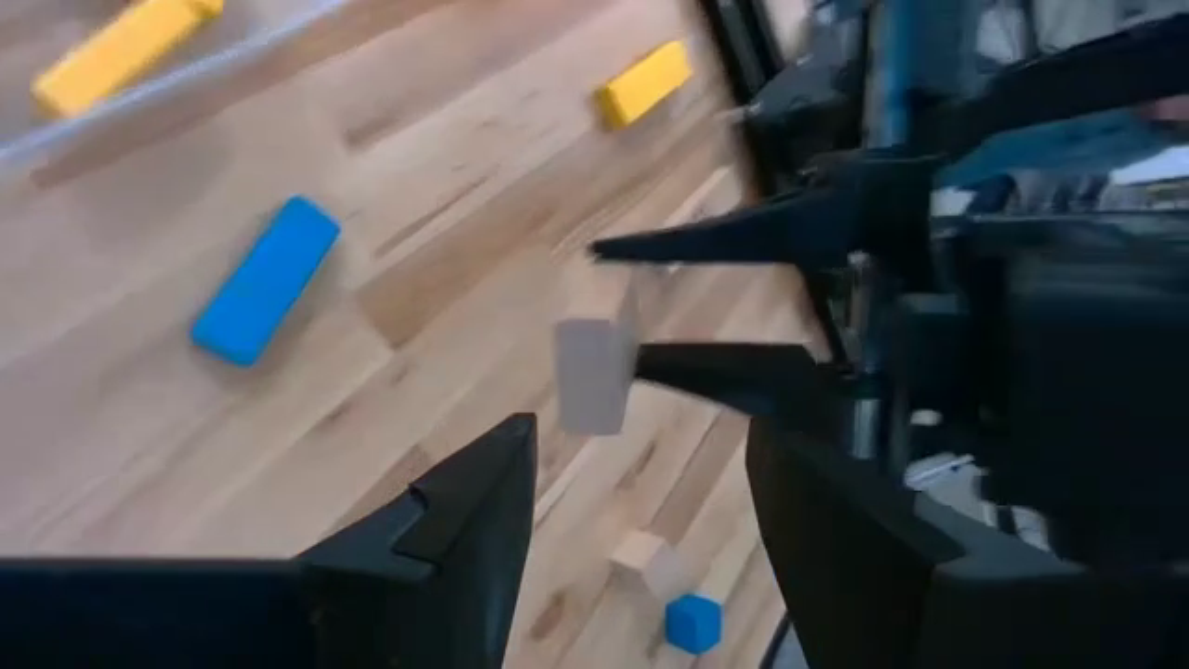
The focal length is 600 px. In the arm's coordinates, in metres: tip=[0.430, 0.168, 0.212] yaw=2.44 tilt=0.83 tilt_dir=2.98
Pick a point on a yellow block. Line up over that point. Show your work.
Yellow block: pixel (121, 52)
Going straight down, the gripper lands at: (283, 397)
Offset right in the picture ≈ -0.067 m
Offset up in the picture ≈ 0.126 m
Picture right, in the arm's axes = (cos(yaw), sin(yaw)) = (cos(2.44), sin(2.44)) = (-0.764, 0.645)
Picture up, in the arm's axes = (-sin(yaw), cos(yaw)) = (-0.645, -0.764)
Move = offset right × picture right + offset up × picture up = -0.067 × (-0.764, 0.645) + 0.126 × (-0.645, -0.764) = (-0.030, -0.139) m
Goal = tip + move = (0.430, 0.168) + (-0.030, -0.139) = (0.400, 0.029) m
Length of the move = √((-0.030)² + (-0.139)²) = 0.142 m
Lined up to begin with (within 0.02 m)? 0.142 ≥ 0.02, so no
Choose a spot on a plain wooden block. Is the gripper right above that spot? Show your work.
Plain wooden block: pixel (645, 558)
Going straight down, the gripper lands at: (283, 397)
Offset right in the picture ≈ 0.223 m
Offset up in the picture ≈ -0.117 m
Picture right, in the arm's axes = (cos(yaw), sin(yaw)) = (cos(2.44), sin(2.44)) = (-0.764, 0.645)
Picture up, in the arm's axes = (-sin(yaw), cos(yaw)) = (-0.645, -0.764)
Move = offset right × picture right + offset up × picture up = 0.223 × (-0.764, 0.645) + (-0.117) × (-0.645, -0.764) = (-0.095, 0.233) m
Goal = tip + move = (0.430, 0.168) + (-0.095, 0.233) = (0.335, 0.401) m
Length of the move = √((-0.095)² + 0.233²) = 0.252 m
Lined up (within 0.02 m)? 0.252 ≥ 0.02, so no
